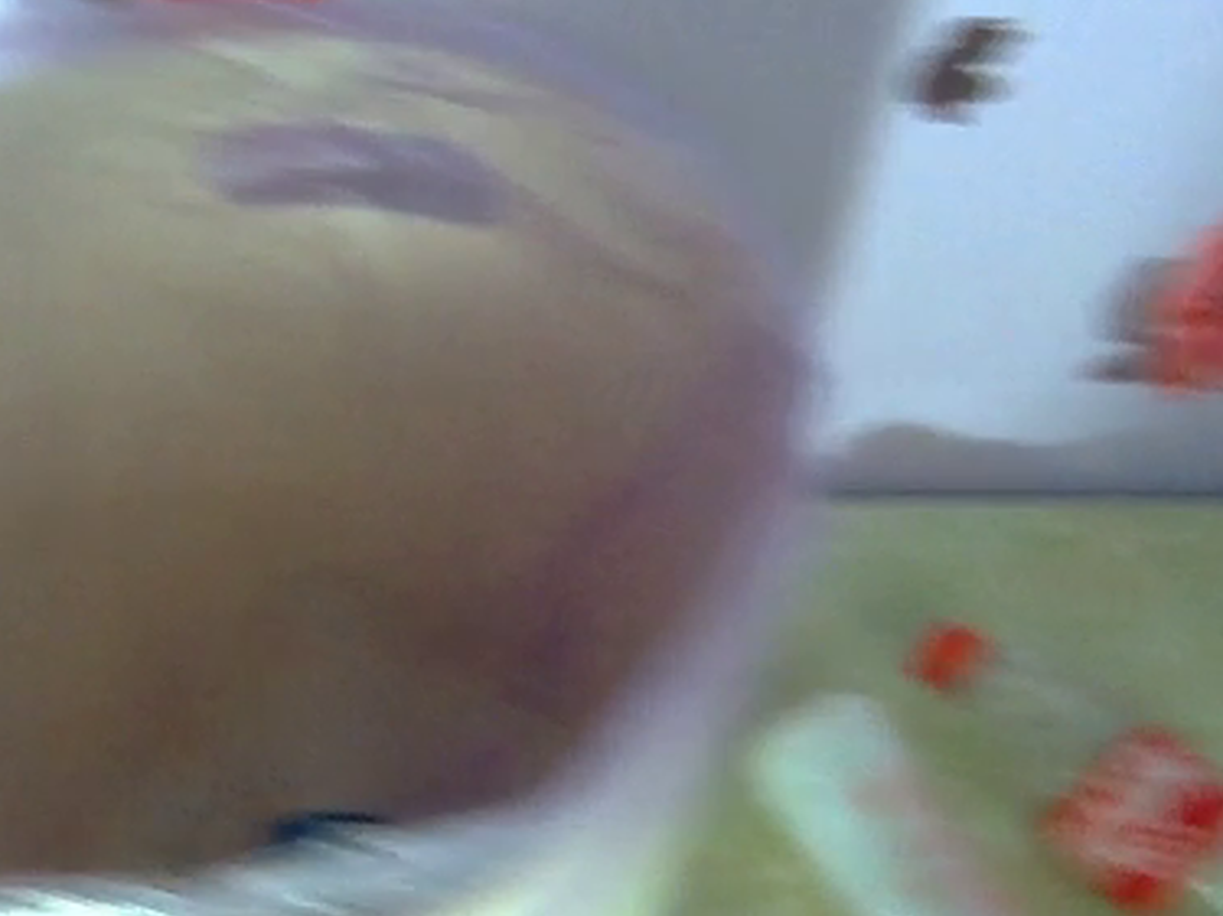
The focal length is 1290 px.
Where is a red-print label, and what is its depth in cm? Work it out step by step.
Position in the image: (1152, 810)
Edges: (1091, 878), (1204, 756)
Apparent span = √((1204 − 1091)² + (878 − 756)²) = 166 px
Physical span ≈ 6.1 cm
Distance = focal length × physical span / apparent span = 1290 × 6.1 / 166 = 47.4 cm
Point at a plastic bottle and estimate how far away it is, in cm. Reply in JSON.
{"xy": [833, 774], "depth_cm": 47.3}
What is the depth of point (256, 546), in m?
0.465
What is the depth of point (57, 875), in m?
0.462
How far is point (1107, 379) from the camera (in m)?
0.577
